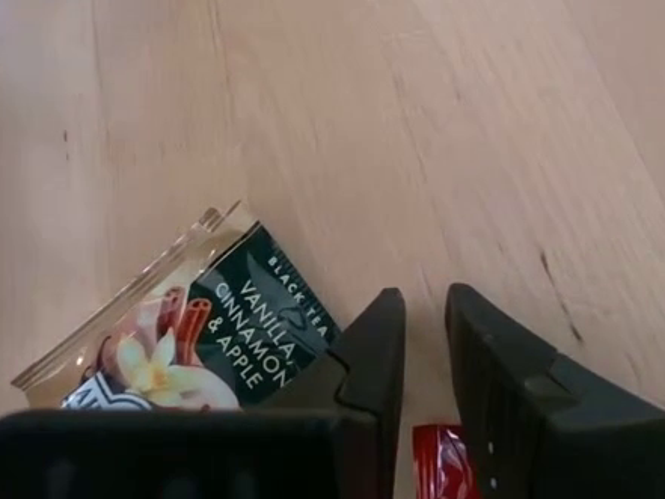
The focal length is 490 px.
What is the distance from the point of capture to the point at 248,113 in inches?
4.85

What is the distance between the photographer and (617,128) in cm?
8.5

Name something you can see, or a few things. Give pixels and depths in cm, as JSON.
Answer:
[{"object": "red sachet", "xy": [444, 471], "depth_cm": 8.8}]

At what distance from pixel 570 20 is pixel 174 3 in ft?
0.35

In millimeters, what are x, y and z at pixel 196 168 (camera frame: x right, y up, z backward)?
(-33, 20, -125)

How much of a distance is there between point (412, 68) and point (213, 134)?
0.174ft

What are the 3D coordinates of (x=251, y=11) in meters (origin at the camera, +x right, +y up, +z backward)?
(-0.021, 0.063, -0.131)

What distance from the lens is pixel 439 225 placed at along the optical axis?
0.309 ft

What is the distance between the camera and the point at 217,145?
12.5 cm

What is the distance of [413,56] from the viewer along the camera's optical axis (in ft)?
0.34

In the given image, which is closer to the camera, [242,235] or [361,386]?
[361,386]

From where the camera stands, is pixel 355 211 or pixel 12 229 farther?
pixel 12 229

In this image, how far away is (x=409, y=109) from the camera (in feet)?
0.33

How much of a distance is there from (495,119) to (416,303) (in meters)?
0.04

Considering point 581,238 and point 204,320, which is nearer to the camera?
point 581,238

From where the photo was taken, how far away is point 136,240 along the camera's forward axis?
128 mm

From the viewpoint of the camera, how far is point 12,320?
13.8cm
